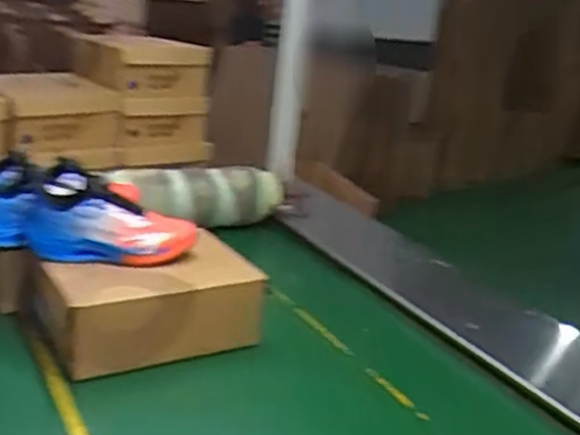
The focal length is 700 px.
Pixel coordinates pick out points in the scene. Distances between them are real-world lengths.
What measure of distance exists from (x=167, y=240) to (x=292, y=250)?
1.566 feet

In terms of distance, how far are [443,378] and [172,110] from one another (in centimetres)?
92.3

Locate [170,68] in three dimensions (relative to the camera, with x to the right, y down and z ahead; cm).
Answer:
(-29.1, -36.0, 168.9)

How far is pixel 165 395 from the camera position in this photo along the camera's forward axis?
1.08 metres

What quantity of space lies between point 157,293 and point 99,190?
19.8cm

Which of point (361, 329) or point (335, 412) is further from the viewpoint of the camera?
point (361, 329)

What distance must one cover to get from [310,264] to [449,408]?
0.49m

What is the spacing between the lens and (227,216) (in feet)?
5.42

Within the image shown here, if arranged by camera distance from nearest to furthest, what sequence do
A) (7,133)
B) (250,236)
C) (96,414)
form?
(96,414), (7,133), (250,236)

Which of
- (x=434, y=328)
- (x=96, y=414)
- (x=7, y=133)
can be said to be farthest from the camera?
(x=7, y=133)

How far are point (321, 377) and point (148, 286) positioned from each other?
12.47 inches

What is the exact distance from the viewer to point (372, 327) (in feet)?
4.31

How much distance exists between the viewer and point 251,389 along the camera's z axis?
1.11 metres

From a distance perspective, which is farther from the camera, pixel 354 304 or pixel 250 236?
pixel 250 236

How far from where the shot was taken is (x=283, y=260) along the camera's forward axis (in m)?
1.55

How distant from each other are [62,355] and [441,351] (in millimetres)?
639

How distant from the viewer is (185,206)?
1.61m

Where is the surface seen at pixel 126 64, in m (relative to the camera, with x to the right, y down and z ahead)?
(-0.394, -0.367, 1.672)

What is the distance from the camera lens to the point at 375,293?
4.660 ft

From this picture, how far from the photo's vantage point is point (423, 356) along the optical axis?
1228 millimetres

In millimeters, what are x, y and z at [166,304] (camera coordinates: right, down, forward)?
(-184, 131, 1041)

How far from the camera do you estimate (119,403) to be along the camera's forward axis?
1.05 metres
